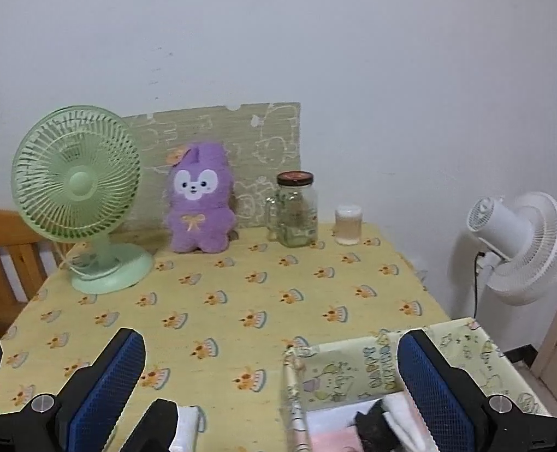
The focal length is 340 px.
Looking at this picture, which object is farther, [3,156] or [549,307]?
[549,307]

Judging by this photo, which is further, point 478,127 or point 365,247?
point 478,127

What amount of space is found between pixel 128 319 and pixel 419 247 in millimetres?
710

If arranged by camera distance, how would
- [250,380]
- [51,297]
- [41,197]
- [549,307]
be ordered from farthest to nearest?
1. [549,307]
2. [51,297]
3. [41,197]
4. [250,380]

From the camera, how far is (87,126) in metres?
0.410

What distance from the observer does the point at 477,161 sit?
0.759 metres

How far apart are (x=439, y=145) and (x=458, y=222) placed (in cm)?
22.3

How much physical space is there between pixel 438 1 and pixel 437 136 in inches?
13.48

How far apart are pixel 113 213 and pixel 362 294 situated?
413 mm

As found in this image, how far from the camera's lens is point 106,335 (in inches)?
16.75

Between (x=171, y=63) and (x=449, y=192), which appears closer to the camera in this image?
(x=171, y=63)

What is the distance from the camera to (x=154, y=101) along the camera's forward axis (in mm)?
644

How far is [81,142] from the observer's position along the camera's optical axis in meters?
0.412

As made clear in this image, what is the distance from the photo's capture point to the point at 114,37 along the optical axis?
57.7 centimetres

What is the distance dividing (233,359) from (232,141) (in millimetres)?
461

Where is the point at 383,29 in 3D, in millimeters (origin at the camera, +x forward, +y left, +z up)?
(626, -231, 436)

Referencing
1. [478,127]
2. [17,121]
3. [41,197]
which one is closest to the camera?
[41,197]

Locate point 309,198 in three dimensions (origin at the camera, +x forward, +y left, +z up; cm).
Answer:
(64.4, -5.9, 5.3)

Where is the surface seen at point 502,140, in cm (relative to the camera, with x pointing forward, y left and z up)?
(74.1, -60.4, 23.6)

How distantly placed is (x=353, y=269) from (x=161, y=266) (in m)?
0.356

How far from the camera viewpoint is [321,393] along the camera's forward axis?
0.286 metres

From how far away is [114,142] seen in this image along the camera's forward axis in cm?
44.6

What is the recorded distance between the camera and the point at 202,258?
2.091 feet
